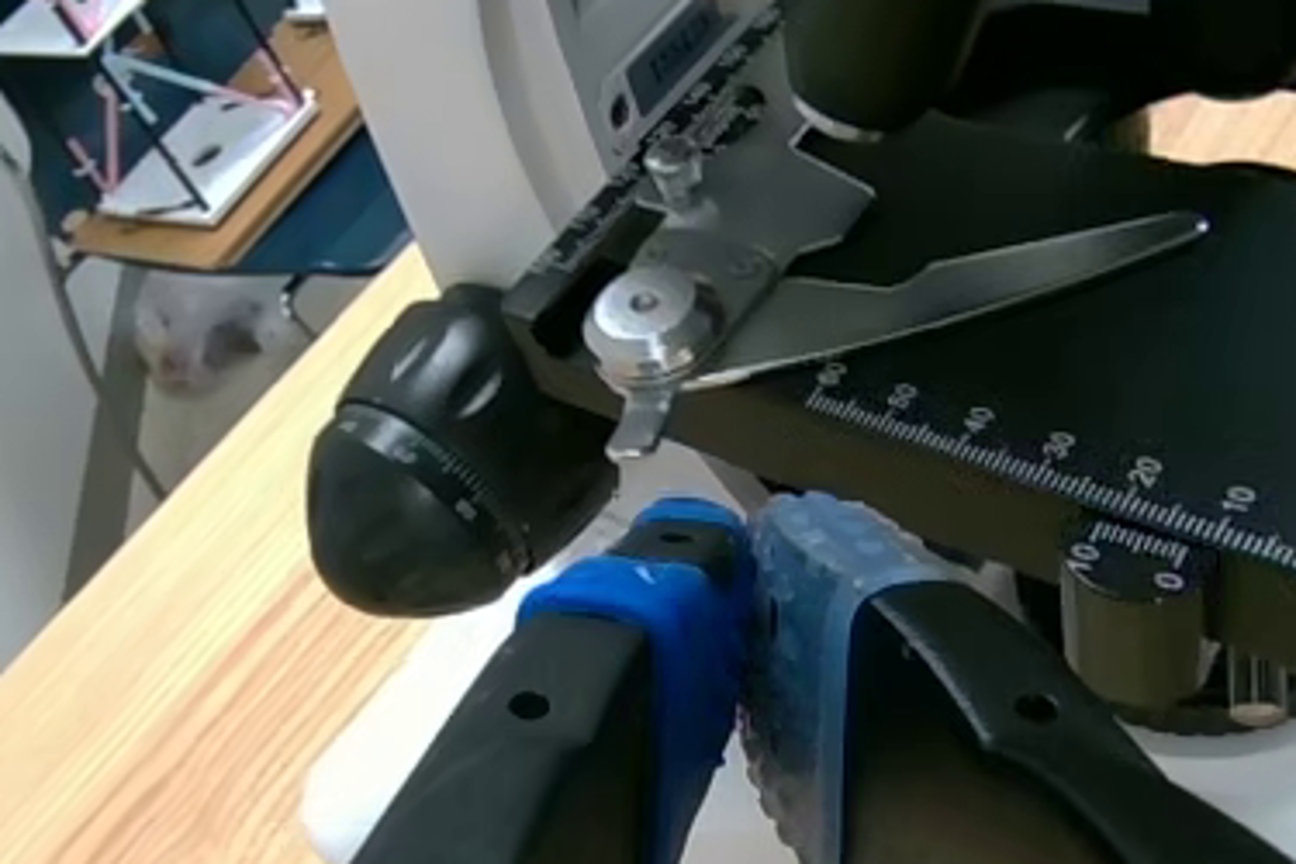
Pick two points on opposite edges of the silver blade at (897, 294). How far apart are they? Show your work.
True size ≈ 5.8 cm
Edge pixels: (730, 339), (1198, 214)
Apparent size = √((1198 - 730)² + (339 - 214)²) = 484 px
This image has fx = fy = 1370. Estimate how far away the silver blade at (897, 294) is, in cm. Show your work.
Depth = focal length × true size / apparent size = 1370 × 5.8 / 484 = 16.4 cm
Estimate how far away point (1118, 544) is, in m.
0.14
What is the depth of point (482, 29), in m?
0.20
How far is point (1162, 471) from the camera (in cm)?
14.4
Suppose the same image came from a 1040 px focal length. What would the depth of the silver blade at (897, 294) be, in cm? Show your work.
Depth = focal length × true size / apparent size = 1040 × 5.8 / 484 = 12.5 cm
